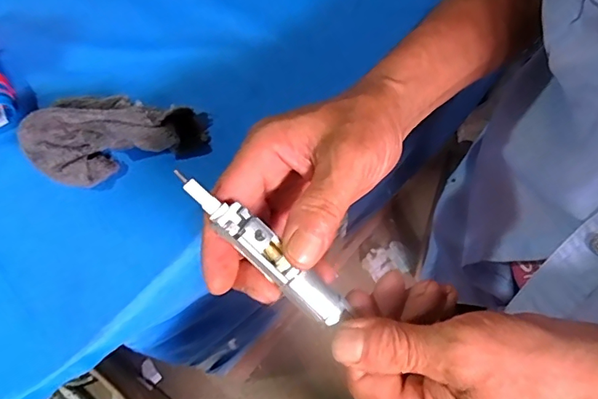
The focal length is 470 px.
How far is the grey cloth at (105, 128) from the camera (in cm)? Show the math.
Edge pixels: (18, 142), (211, 142)
Actual span ~ 14.7 cm
Span in pixels = 211 - 18 = 193 px
Depth = focal length * actual span / span in pixels = 470 * 14.7 / 193 = 35.8 cm
